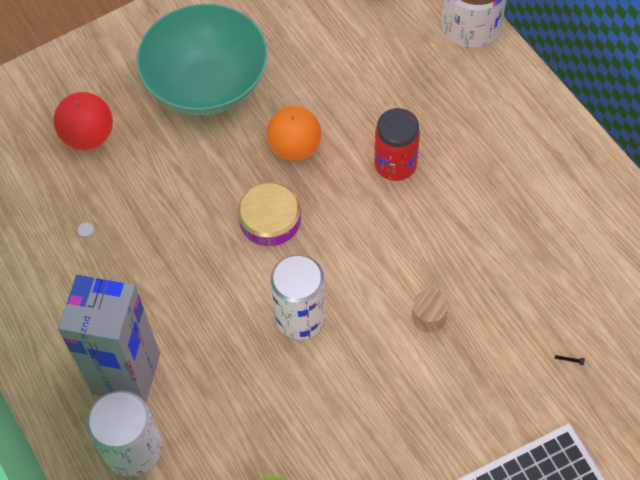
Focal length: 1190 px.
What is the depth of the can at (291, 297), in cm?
149.3
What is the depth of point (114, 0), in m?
2.90
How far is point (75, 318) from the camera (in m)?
1.34
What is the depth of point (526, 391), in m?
1.51
